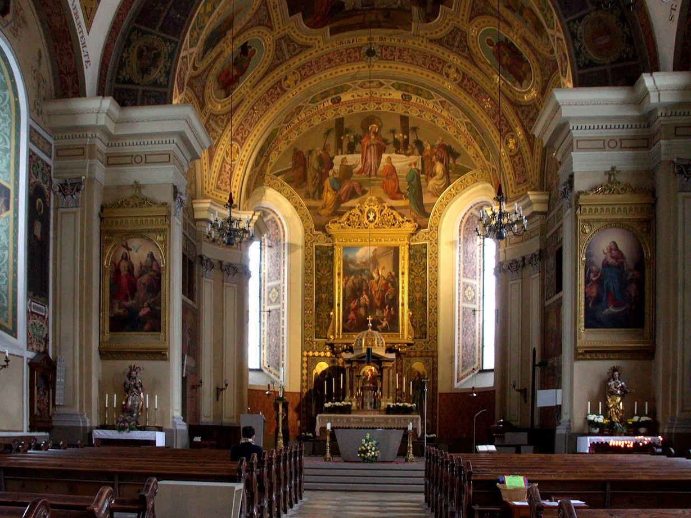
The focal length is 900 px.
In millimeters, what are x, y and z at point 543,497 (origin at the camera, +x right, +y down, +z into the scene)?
(1522, 1841, 7059)

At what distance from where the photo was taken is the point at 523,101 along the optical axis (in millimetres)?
20609

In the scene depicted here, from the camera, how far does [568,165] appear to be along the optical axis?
16.1m

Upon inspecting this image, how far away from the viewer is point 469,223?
84.3 ft

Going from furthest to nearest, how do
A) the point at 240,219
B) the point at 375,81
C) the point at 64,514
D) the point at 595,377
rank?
the point at 375,81
the point at 240,219
the point at 595,377
the point at 64,514

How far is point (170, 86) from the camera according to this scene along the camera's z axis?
16.6 meters

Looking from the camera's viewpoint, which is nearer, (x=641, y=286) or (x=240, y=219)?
(x=641, y=286)

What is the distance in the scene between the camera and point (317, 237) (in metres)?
26.1

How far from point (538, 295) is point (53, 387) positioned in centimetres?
1100

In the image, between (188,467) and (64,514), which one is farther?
(188,467)

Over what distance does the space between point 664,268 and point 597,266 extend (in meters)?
1.05

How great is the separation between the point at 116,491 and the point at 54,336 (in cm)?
796

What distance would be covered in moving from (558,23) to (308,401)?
12.9 metres

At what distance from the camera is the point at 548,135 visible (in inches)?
666

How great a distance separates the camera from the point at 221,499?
754 cm

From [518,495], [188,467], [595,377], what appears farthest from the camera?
[595,377]

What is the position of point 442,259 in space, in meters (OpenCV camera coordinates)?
(2.72, 0.02, 25.66)

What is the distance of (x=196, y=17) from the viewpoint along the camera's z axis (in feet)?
55.2

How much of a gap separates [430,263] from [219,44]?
31.3 feet

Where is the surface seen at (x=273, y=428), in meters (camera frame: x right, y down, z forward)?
(-1.95, 4.60, 24.40)

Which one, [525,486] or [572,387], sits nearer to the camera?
[525,486]

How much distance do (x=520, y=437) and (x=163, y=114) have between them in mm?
8915

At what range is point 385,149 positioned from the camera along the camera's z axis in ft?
84.2
